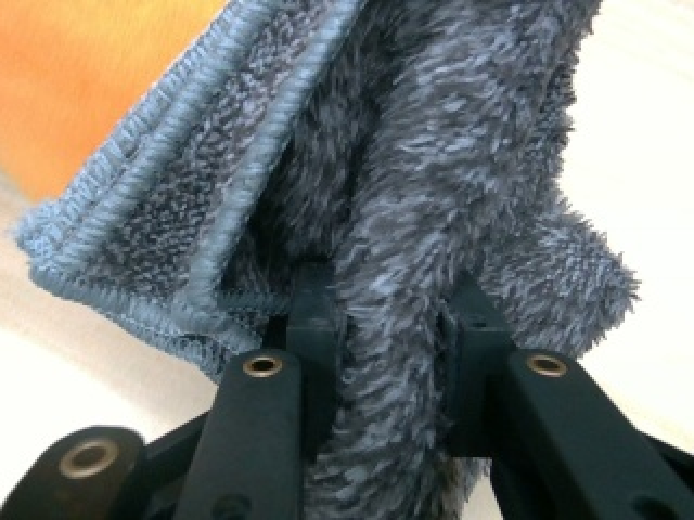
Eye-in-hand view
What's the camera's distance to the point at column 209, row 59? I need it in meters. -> The depth is 0.073 m.
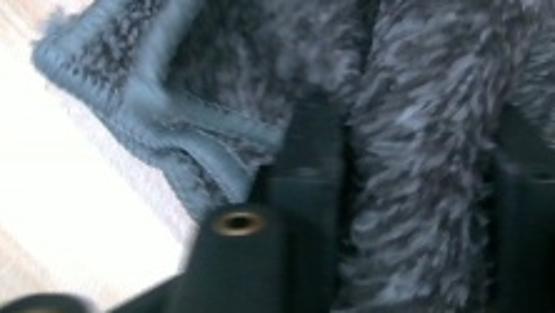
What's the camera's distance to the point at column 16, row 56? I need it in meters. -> The depth is 0.140 m.
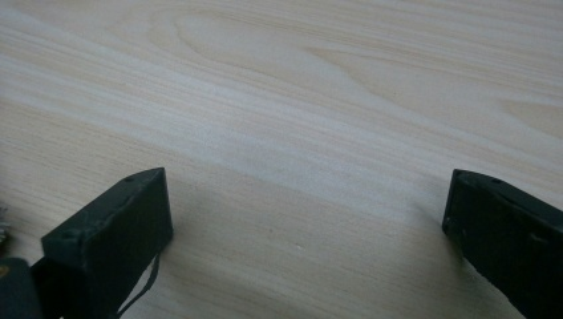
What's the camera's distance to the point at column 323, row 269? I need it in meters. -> The depth is 0.092 m.
